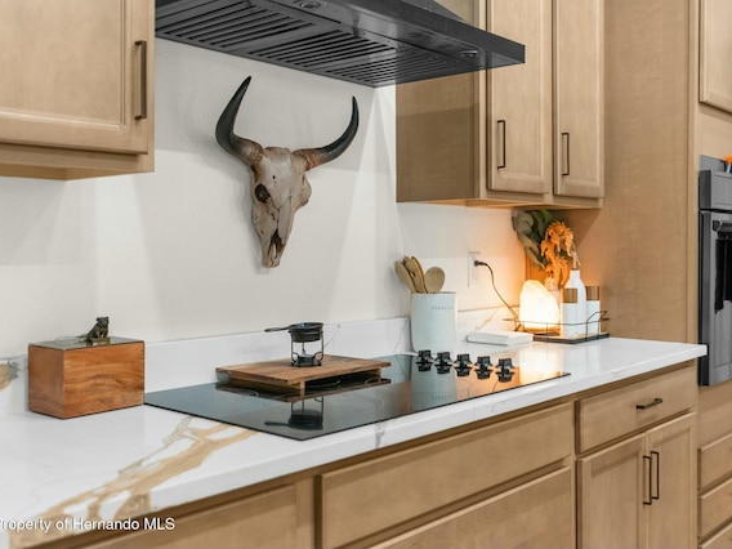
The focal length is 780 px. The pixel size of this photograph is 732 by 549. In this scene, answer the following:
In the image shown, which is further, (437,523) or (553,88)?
(553,88)

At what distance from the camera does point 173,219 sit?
1.91 metres

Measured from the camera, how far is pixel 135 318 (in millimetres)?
1836

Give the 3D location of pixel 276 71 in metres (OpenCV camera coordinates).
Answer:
(-0.25, -0.56, 2.14)

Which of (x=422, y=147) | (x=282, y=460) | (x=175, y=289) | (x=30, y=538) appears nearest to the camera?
(x=30, y=538)

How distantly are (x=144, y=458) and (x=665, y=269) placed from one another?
2075mm

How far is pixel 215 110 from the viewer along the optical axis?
6.55 ft

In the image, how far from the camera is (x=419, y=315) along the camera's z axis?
2441 mm

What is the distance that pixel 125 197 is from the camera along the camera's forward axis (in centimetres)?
181

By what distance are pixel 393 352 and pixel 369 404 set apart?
0.81 metres

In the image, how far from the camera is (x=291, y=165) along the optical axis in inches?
83.2

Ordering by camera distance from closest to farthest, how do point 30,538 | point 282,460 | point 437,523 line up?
point 30,538 < point 282,460 < point 437,523

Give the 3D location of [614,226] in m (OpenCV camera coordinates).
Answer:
(0.91, -0.18, 2.88)

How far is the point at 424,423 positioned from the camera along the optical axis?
1.52m

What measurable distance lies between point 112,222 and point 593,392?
4.28ft

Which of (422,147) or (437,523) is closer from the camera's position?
(437,523)

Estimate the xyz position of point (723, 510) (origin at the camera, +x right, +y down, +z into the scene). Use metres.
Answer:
(1.31, 0.87, 2.89)

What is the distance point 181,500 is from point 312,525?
1.06 ft

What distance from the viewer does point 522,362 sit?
7.42ft

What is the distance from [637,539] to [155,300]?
1.57 m

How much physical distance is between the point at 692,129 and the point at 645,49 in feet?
1.14

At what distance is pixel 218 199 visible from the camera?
2004 millimetres

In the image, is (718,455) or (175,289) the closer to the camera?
(175,289)
